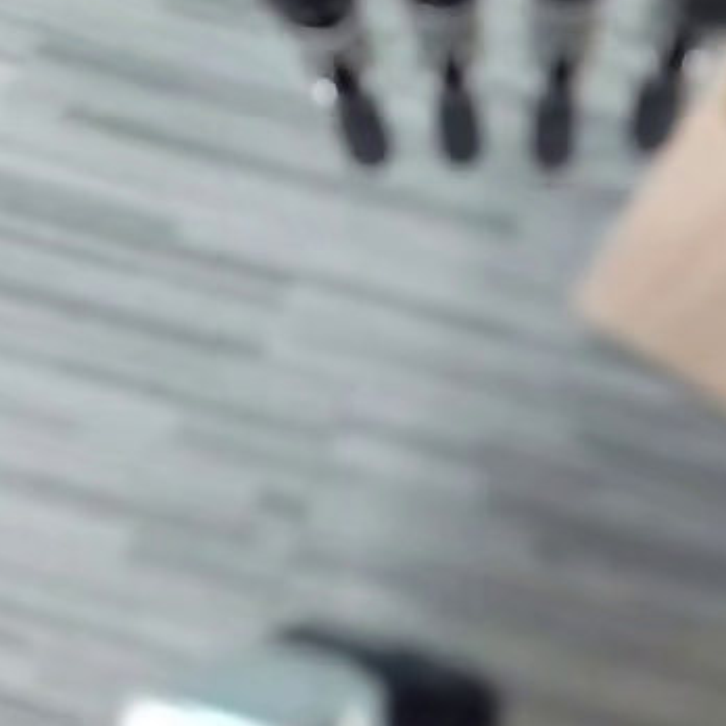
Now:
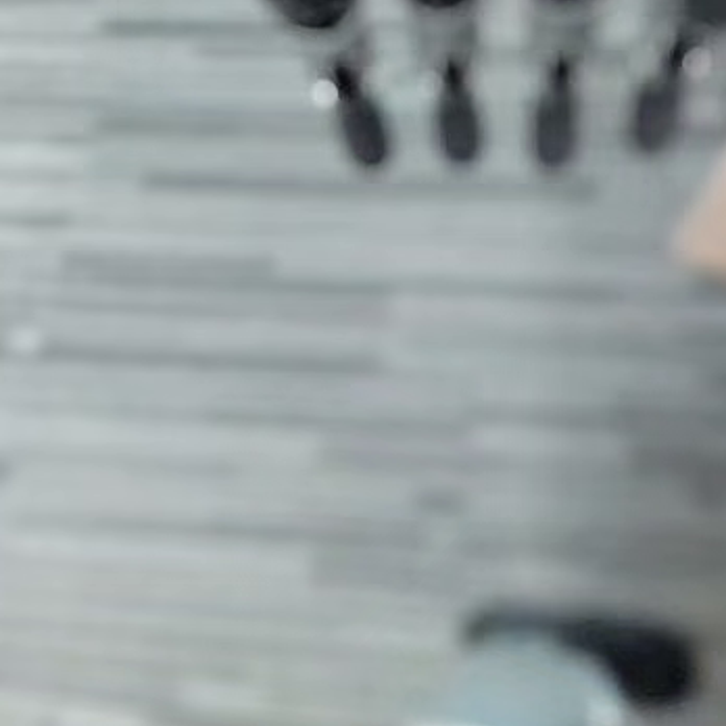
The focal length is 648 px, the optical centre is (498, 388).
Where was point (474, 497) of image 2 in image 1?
[320, 507]
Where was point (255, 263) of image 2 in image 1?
[157, 222]
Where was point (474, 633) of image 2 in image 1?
[279, 646]
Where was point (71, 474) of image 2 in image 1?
out of view
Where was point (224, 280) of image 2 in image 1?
[120, 231]
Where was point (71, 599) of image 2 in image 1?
out of view
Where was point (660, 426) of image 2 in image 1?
[523, 474]
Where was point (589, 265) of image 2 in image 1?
[492, 303]
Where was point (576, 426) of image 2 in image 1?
[441, 457]
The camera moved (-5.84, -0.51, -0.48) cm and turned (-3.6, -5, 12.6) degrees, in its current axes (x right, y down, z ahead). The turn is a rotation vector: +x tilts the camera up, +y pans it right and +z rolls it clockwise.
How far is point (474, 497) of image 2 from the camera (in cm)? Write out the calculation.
Same point in image 1: (320, 507)
Lens distortion: small
With the camera's turn undone = (320, 507) rotated by (3.6, 5, -12.6) degrees = (405, 493)
Shift in x = 405 - 474 = -69 px
Pixels from centre = 405 - 498 = -93 px
Depth = (focal length * move right - pixels from centre * move ahead) / shift = (648 * (-5.84) - (-93) * (-0.48)) / (-69) = (-3784.32 - 44.64) / (-69) = -3828.96 / (-69) = 55.5 cm
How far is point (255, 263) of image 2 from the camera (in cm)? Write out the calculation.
Same point in image 1: (157, 222)
Lens distortion: small
With the camera's turn undone = (157, 222) rotated by (3.6, 5, -12.6) degrees = (191, 257)
Shift in x = 191 - 255 = -64 px
Pixels from centre = 191 - 498 = -307 px
Depth = (focal length * move right - pixels from centre * move ahead) / shift = (648 * (-5.84) - (-307) * (-0.48)) / (-64) = (-3784.32 - 147.36) / (-64) = -3931.68 / (-64) = 61.4 cm
